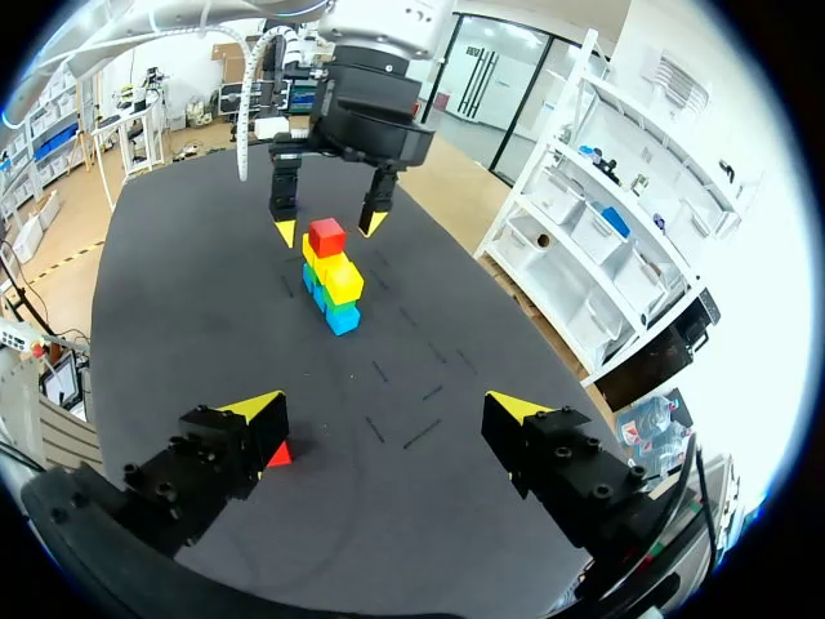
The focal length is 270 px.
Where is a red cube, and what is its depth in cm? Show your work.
Pixel: (328, 237)
Endpoints: (321, 220), (332, 255)
Apparent size = √((332 − 321)² + (255 − 220)²) = 37 px
True size ≈ 4.0 cm
Depth = focal length × true size ÷ apparent size = 270 × 4.0 ÷ 37 = 29.2 cm
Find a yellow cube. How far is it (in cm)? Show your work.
Pixel: (344, 283)
Endpoints: (336, 268), (353, 301)
Apparent size = √((353 − 336)² + (301 − 268)²) = 37 px
True size ≈ 4.1 cm
Depth = focal length × true size ÷ apparent size = 270 × 4.1 ÷ 37 = 29.9 cm
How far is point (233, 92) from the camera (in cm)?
220.6
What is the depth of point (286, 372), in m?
0.29
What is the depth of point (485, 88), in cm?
266.8
